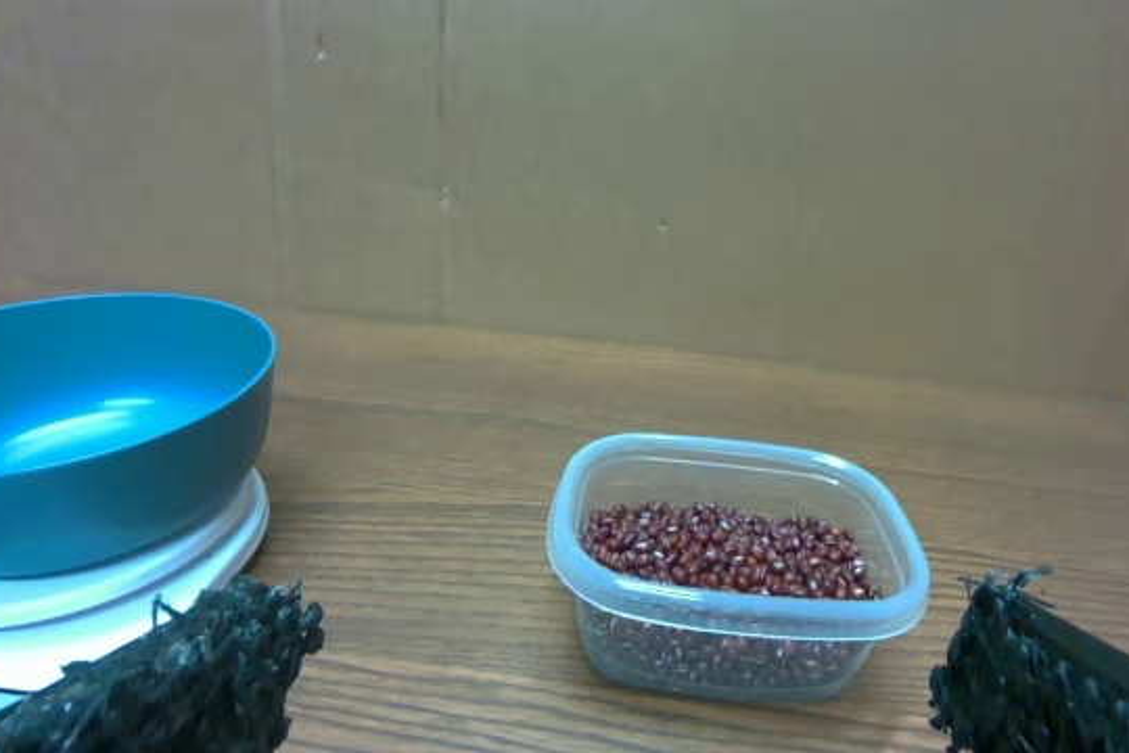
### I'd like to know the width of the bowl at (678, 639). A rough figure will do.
6 in

